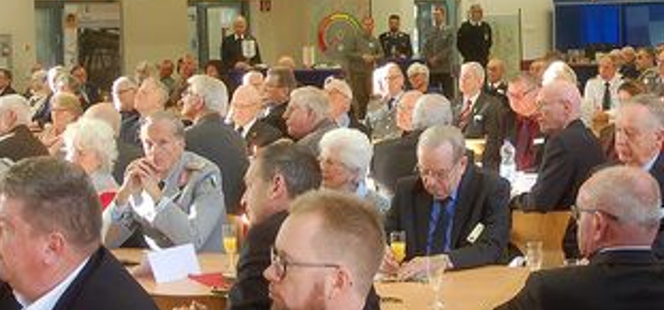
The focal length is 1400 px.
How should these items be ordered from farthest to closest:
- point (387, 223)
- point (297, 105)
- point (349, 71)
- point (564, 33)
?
point (564, 33) → point (349, 71) → point (297, 105) → point (387, 223)

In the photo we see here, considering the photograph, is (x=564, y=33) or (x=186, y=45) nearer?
(x=186, y=45)

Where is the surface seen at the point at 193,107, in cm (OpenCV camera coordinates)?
(-89, -30, 908)

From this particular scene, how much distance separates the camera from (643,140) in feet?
19.9

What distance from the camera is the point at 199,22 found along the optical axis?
823 inches

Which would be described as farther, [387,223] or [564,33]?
[564,33]

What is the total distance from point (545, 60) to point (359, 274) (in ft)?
41.3

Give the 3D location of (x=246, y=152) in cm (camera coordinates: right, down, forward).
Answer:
(-53, -1, 879)

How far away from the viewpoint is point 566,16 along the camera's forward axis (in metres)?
25.1

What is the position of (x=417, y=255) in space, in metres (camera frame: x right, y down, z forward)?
(0.36, 0.42, 5.86)

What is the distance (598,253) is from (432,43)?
17184 millimetres

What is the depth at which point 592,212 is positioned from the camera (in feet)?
13.0

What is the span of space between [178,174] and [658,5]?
733 inches

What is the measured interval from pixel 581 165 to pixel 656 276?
3196mm

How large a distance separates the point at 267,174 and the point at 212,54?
56.0 feet

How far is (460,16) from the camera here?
79.6ft

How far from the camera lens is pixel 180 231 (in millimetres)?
5985

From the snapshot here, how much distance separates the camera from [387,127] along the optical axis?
11.6 metres

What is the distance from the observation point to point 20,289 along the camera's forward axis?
321cm

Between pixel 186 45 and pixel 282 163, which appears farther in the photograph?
pixel 186 45

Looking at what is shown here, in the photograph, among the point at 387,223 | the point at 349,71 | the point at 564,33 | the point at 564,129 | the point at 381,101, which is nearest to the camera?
the point at 387,223

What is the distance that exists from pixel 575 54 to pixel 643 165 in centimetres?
1753

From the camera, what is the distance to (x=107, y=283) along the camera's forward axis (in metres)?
3.15
